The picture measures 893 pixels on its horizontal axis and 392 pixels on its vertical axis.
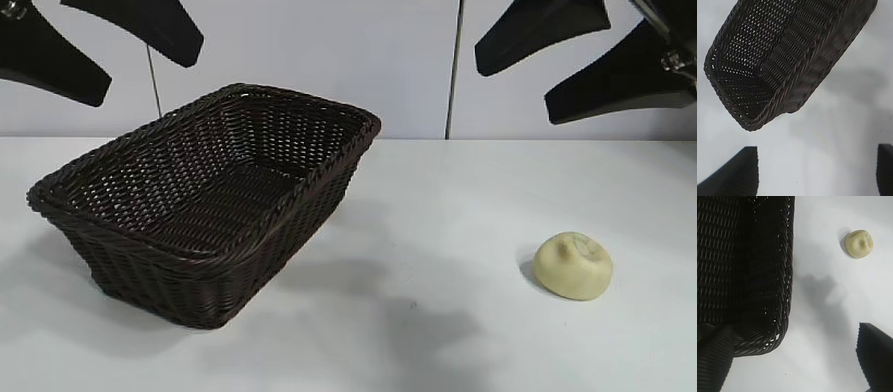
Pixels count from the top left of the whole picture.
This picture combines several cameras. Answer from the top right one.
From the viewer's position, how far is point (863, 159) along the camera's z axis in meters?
0.32

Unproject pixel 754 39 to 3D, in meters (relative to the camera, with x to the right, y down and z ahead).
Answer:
(-0.068, -0.099, 0.434)

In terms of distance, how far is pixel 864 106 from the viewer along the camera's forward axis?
0.34 meters

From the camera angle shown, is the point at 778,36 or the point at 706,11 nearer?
the point at 778,36

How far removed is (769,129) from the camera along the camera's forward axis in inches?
17.09

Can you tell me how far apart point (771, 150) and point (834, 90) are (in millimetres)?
148

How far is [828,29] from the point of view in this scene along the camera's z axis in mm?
287

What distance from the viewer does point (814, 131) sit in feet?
1.24

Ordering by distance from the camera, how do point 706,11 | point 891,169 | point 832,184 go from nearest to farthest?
point 891,169
point 832,184
point 706,11

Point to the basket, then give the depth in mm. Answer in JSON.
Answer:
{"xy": [791, 51], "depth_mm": 433}

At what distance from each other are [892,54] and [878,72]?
0.100 feet

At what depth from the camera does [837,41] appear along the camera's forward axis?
0.32 meters

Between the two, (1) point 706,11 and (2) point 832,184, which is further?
(1) point 706,11

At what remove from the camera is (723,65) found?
0.43 meters

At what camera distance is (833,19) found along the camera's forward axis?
0.959 feet

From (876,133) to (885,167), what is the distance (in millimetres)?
223

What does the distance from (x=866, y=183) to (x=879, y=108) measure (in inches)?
3.79

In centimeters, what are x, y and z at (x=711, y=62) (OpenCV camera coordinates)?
(-13.4, -5.7, 41.7)
